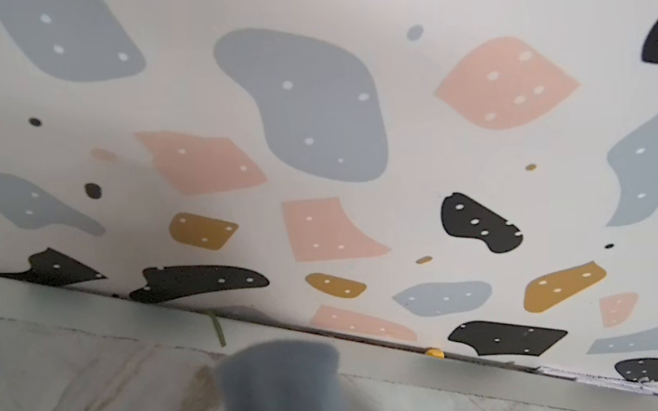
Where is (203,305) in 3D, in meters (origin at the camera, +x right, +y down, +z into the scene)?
(-0.053, 0.039, 0.226)

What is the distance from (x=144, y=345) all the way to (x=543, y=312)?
0.170 m

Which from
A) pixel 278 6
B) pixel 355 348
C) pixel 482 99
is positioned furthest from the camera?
pixel 355 348

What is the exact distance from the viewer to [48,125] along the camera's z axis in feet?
0.461

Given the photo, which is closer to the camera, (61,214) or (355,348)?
(61,214)

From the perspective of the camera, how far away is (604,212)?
18.7 centimetres

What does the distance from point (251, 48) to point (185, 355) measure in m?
0.117

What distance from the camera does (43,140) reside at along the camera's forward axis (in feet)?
0.475

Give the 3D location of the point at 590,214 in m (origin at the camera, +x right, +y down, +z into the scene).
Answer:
(0.088, 0.003, 0.188)

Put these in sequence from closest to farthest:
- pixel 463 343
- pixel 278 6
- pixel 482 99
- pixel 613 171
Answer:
pixel 278 6 < pixel 482 99 < pixel 613 171 < pixel 463 343

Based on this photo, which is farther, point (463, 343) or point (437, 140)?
point (463, 343)

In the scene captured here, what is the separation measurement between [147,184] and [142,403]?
0.235 ft

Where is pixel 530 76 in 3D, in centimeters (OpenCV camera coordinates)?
(4.9, -2.9, 13.6)

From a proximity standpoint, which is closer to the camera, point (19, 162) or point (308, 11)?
point (308, 11)

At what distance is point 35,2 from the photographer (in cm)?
11.1

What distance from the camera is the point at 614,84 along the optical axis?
139 mm

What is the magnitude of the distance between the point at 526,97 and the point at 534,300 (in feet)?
0.395

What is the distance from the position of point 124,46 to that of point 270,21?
1.33 inches

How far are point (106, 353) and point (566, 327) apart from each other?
20.2cm

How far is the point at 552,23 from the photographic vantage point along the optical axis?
0.123 m

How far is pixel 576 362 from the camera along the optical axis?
296 millimetres

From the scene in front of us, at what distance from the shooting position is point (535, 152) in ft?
0.524

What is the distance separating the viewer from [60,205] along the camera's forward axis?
0.550ft
